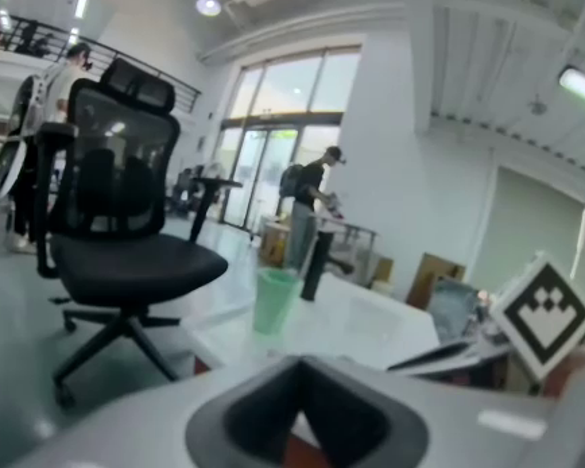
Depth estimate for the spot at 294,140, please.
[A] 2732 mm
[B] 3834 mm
B
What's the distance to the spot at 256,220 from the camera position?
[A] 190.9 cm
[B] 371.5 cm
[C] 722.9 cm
B
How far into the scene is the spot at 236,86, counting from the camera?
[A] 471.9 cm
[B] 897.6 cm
A
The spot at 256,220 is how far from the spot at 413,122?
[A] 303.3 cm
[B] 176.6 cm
A
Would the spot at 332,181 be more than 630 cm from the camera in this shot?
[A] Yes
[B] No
B
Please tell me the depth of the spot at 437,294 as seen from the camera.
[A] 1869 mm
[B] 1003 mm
A
